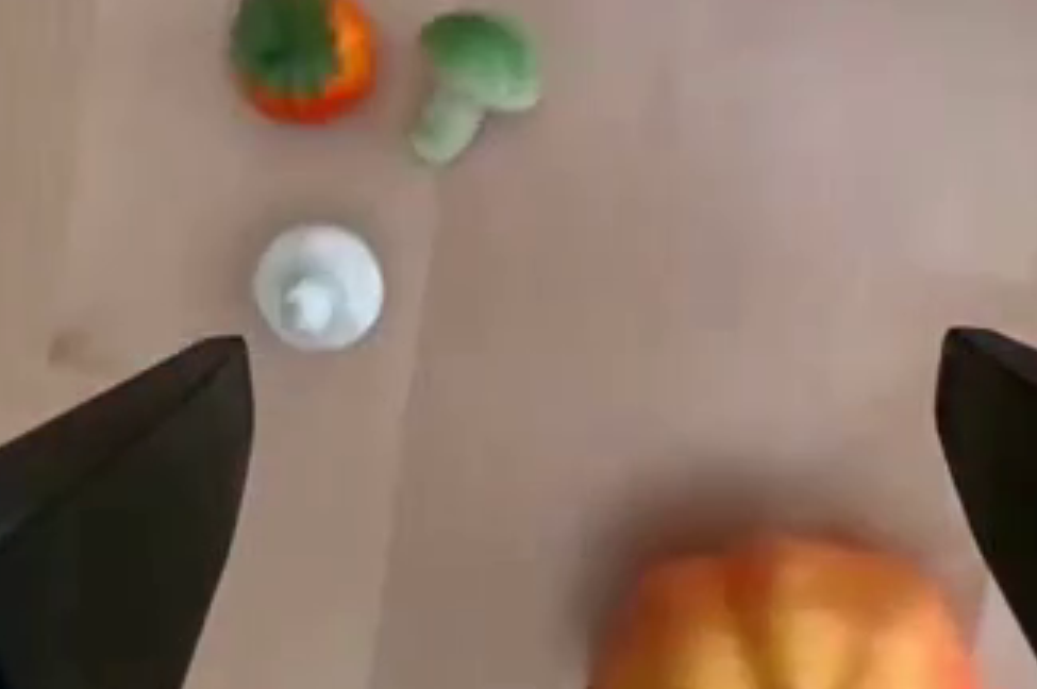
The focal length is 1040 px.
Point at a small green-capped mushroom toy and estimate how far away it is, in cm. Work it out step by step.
Position in the image: (473, 43)
Endpoints: (477, 14), (477, 132)
Span in the image = 132 - 14 = 118 px
Physical span: about 2.7 cm
Depth = focal length * physical span / span in the image = 1040 * 2.7 / 118 = 23.8 cm
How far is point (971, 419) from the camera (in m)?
0.101
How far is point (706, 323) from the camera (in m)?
0.250
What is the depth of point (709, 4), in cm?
24.8
